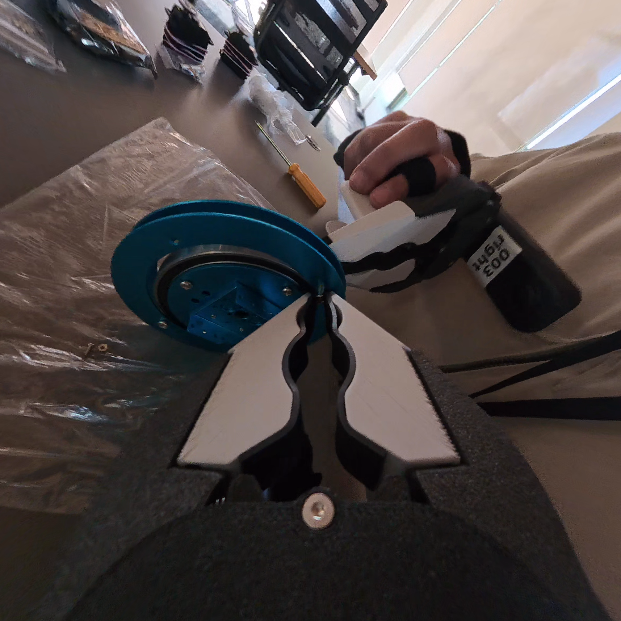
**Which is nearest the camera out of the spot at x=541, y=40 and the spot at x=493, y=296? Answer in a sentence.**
That's the spot at x=493, y=296.

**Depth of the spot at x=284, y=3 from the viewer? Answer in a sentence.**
It's about 1677 mm away.

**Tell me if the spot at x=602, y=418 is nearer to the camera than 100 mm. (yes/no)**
No.

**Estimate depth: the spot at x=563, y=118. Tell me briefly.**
About 2023 mm.

